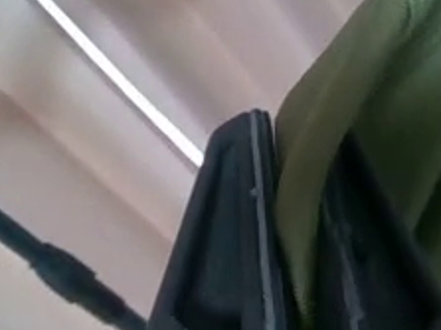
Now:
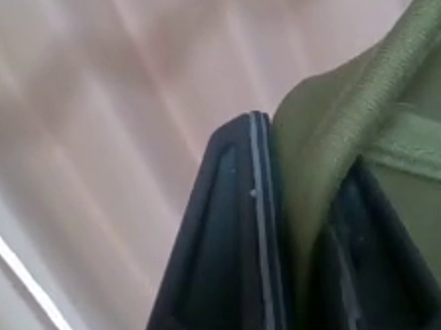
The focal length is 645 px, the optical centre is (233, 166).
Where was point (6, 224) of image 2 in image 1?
[161, 97]
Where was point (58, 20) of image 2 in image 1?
out of view
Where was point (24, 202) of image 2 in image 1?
[174, 74]
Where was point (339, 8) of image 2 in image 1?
out of view
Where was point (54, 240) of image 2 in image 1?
[207, 106]
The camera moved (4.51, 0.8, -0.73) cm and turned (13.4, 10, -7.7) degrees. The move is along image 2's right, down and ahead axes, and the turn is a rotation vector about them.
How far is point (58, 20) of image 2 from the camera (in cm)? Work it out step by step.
In image 1: out of view, so can't triangulate
Depth by eye ≈ 64.8 cm
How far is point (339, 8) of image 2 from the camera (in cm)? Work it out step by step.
In image 1: out of view, so can't triangulate
Depth by eye ≈ 76.0 cm
